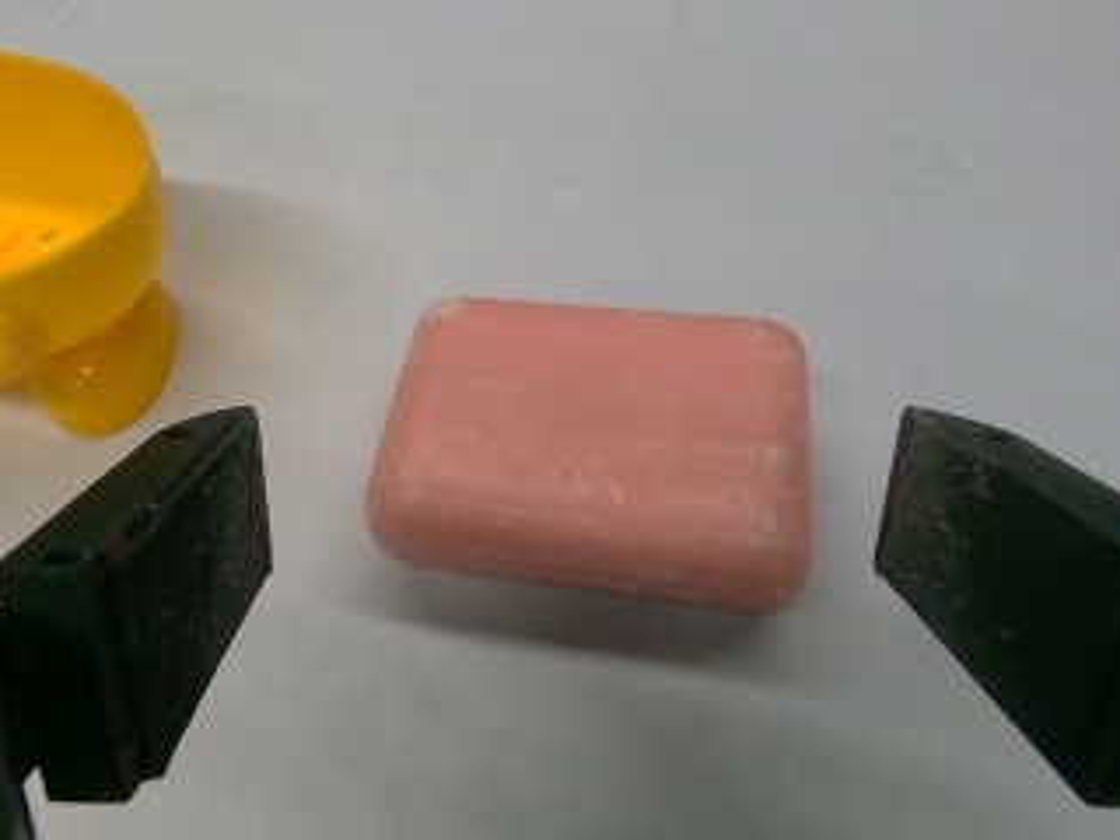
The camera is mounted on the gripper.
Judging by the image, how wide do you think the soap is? 5.2 cm
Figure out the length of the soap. 7.5 cm
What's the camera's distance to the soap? 13.1 cm
